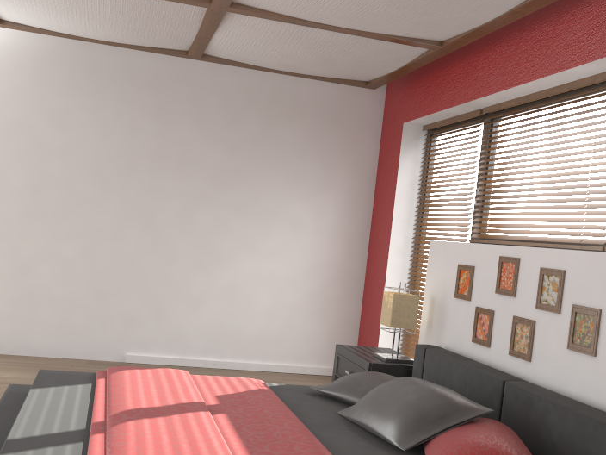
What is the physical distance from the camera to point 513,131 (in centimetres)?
478

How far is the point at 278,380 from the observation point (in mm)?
5913

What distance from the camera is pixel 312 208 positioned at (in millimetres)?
6334

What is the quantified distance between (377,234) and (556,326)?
2.88 m

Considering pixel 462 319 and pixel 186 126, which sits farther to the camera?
pixel 186 126

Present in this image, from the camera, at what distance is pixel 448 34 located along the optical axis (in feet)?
14.5

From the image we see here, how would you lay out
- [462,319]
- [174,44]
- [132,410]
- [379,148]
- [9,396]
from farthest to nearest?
[379,148] → [174,44] → [462,319] → [9,396] → [132,410]

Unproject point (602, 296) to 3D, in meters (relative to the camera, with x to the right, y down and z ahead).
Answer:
(1.26, 0.29, 3.19)

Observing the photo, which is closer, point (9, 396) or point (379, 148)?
point (9, 396)

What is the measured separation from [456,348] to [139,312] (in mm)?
2698

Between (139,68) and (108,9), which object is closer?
(108,9)

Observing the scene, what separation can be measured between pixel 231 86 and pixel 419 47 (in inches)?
73.4

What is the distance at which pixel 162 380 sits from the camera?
3676 mm

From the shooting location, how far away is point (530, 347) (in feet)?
12.0

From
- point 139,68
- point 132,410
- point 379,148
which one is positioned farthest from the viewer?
point 379,148

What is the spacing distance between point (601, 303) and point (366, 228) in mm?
3358

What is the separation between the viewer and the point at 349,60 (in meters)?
5.14

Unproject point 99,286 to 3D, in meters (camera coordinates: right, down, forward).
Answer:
(-1.58, 0.46, 5.93)

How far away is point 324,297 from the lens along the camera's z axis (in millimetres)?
6366

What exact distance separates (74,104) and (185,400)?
3304 mm

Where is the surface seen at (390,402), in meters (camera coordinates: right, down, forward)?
(0.38, 0.75, 3.26)

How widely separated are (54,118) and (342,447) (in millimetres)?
3885

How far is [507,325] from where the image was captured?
3.90 meters
